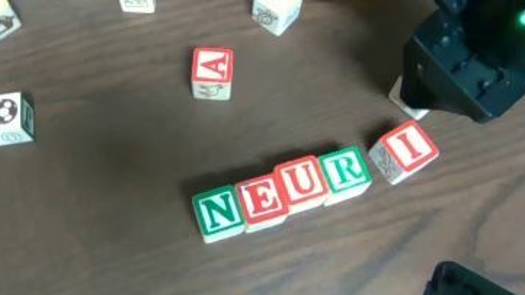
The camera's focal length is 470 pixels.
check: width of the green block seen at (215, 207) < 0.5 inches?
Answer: Nope
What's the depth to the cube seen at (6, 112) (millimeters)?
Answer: Roughly 350 millimeters
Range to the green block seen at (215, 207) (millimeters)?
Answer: Roughly 318 millimeters
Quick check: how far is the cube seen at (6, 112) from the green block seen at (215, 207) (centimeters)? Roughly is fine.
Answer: Roughly 17 centimeters
